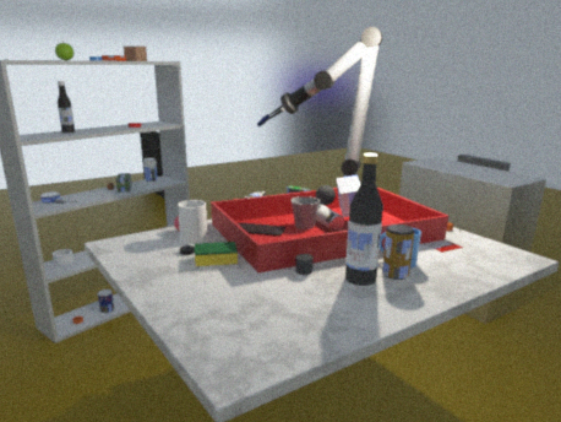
Q1. How far off is the cup at pixel (305,211) from whoever took this picture in m? Reply in plain English.
A1. The depth is 1.42 metres.

Q2. What's the depth of the sponge at pixel (216,254) in this frame in m? Reply in plain English.
A2. Close to 1.18 metres.

Q3. How far back from the lens is the mug at pixel (192,221) in m? Reply in plain English.
A3. Approximately 1.31 metres.

Q4. Say whether the can at pixel (398,252) sits closer to the lens than pixel (348,385) does. Answer yes or no.
A4. Yes.

Q5. how far away is pixel (206,287) from the camera in this shot
I need it in m. Reply in plain English.
A5. The depth is 1.07 metres.

Q6. In this image, which is closer: pixel (412,188) or pixel (305,247)? Reply in plain English.
A6. The nearer one is pixel (305,247).

